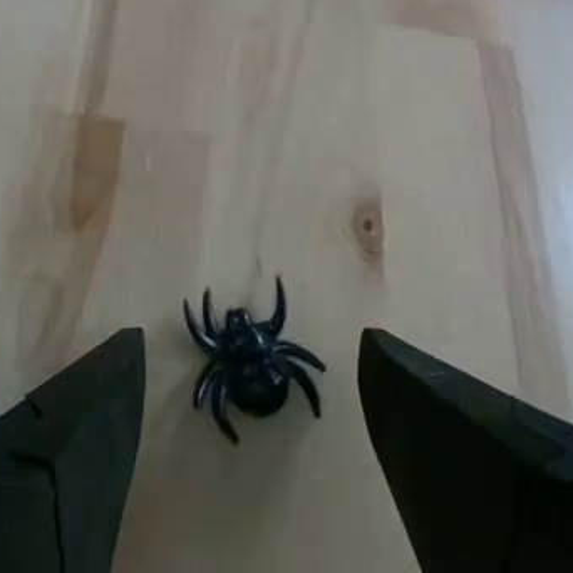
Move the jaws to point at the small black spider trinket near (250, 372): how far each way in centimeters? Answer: 0.2cm to the left; 0.3cm down
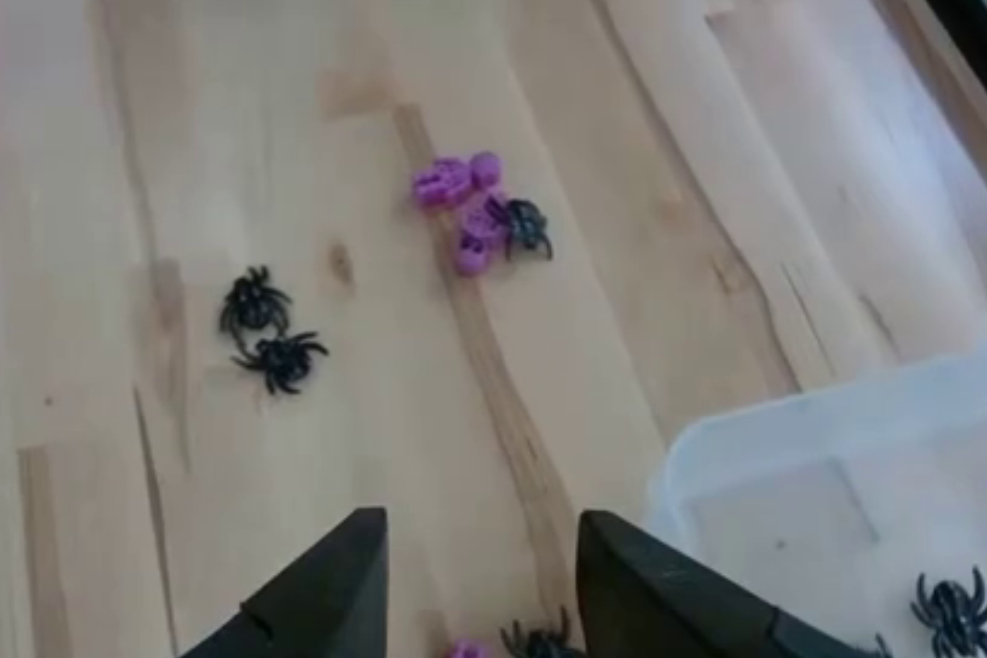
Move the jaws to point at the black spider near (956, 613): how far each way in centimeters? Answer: 15.6cm to the right; 8.7cm down
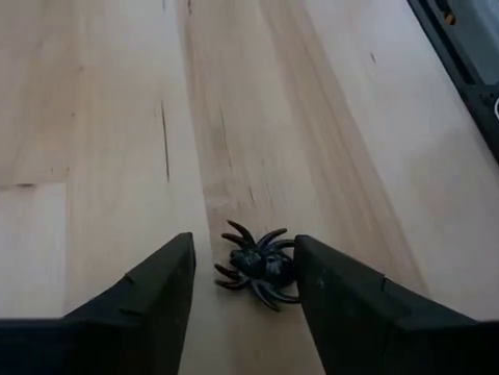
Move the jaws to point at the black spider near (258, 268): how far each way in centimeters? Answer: 0.4cm to the right; 0.5cm down
